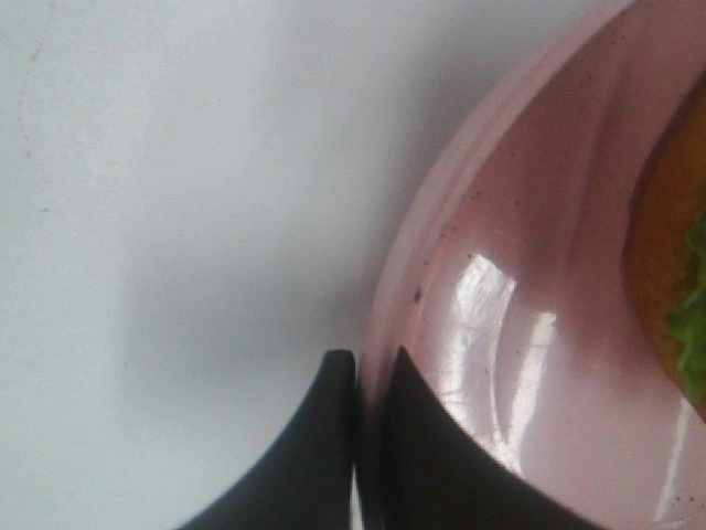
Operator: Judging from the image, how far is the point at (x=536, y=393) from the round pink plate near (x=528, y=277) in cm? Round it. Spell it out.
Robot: Three centimetres
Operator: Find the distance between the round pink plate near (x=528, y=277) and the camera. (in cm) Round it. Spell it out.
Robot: Fourteen centimetres
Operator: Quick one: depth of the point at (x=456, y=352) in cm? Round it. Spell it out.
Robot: Thirteen centimetres
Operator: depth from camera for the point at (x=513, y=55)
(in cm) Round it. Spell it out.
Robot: Fourteen centimetres
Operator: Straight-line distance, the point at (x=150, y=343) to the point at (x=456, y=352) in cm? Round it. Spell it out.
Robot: Eight centimetres
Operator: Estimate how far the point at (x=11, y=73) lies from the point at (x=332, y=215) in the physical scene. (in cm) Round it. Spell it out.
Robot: Eight centimetres
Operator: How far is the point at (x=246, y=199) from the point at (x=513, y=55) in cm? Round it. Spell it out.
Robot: Seven centimetres
